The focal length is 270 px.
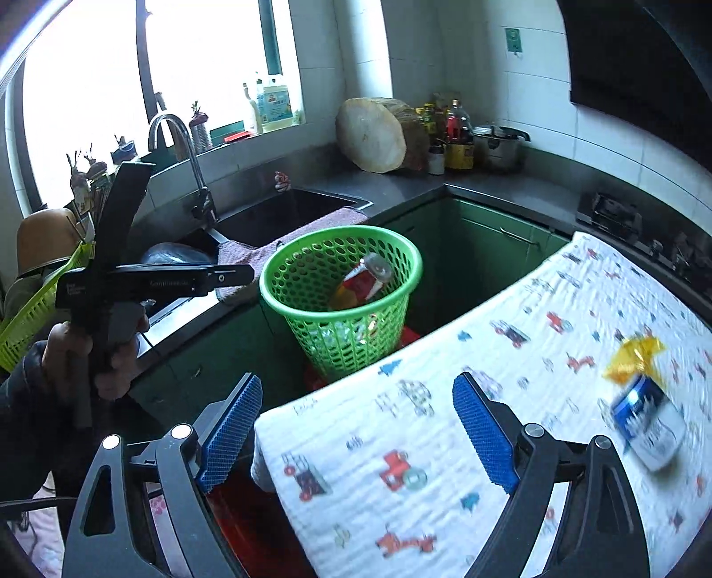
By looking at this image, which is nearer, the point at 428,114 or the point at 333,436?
the point at 333,436

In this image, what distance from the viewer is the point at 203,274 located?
0.168 m

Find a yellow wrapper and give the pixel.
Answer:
(636, 360)

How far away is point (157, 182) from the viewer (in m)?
0.647

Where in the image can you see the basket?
(342, 303)

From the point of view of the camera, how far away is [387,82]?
792mm

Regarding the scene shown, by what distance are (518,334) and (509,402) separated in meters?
0.103

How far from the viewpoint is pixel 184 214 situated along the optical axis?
758 mm

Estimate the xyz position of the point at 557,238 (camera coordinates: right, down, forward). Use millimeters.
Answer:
(584, -186, 617)

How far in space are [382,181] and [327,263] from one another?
467 mm

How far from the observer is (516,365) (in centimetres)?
27.2

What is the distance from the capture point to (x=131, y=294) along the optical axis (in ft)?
0.450

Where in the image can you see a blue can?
(645, 422)

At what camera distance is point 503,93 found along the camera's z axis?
817mm

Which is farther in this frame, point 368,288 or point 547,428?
point 368,288

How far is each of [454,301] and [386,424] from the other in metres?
0.910

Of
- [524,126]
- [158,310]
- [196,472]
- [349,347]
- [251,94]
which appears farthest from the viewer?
[524,126]

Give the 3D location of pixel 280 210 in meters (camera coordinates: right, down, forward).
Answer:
(-0.263, -0.324, 0.903)

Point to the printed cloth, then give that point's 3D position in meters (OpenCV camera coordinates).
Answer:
(400,444), at (0.043, 0.132, 0.228)

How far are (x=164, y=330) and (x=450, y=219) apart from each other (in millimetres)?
888

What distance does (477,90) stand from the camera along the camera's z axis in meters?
0.893
